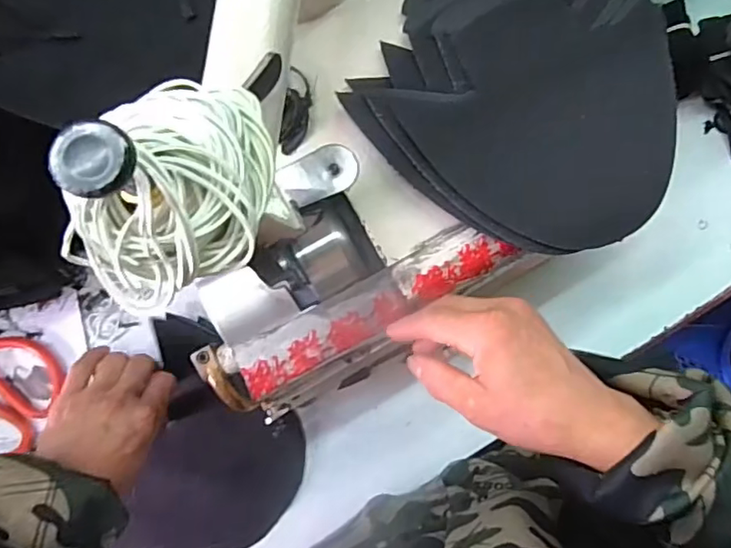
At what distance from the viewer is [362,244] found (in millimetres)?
392

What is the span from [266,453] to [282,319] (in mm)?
192

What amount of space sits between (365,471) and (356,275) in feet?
0.717

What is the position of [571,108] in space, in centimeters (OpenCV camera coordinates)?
(14.3, -11.5, 36.2)

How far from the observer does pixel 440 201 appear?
36.8cm

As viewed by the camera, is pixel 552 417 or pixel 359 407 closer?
pixel 552 417

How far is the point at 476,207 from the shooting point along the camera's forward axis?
0.366 m

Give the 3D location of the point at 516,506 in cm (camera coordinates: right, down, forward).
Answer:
(9.2, 13.9, 34.0)

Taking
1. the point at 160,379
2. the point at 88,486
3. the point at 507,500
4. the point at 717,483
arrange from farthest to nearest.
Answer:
the point at 160,379 → the point at 88,486 → the point at 507,500 → the point at 717,483

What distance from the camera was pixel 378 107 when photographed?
368mm

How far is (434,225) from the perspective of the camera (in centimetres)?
38.3

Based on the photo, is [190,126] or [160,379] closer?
[190,126]

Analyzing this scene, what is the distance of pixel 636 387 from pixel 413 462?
0.843 feet

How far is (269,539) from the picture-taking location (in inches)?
20.91

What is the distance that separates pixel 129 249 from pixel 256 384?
210 mm

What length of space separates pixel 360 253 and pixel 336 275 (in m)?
0.022

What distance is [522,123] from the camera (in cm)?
36.7

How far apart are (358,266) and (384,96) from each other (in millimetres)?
118

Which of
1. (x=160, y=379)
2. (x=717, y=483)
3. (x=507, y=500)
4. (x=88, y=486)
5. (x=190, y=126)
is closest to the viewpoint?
(x=190, y=126)

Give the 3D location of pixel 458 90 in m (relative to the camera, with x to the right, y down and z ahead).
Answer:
(0.064, -0.127, 0.371)

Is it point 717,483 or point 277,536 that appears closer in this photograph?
point 717,483

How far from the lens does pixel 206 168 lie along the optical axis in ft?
0.632

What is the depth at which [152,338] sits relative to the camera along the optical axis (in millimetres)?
529
